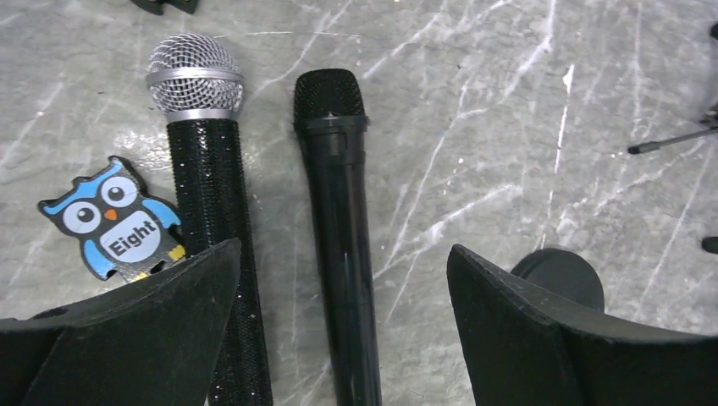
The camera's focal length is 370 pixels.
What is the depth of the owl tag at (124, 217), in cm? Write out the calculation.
Real size ≈ 4.9 cm
Edge pixels: (81, 254), (151, 196)
Apparent size = sqrt((151 - 81)^2 + (254 - 196)^2) = 91 px
Distance from the camera = focal length * real size / apparent size = 370 * 4.9 / 91 = 19.9 cm
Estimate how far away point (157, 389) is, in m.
0.088
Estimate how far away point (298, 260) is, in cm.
26.0
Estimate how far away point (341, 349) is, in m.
0.243
